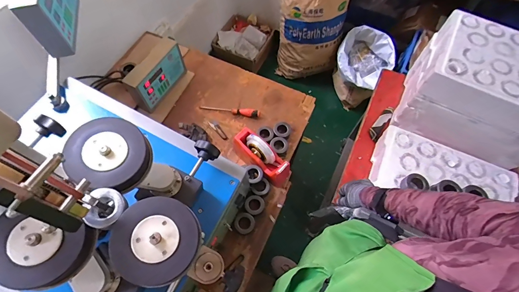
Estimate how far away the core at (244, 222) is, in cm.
86.4
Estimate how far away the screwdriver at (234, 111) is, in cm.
103.6
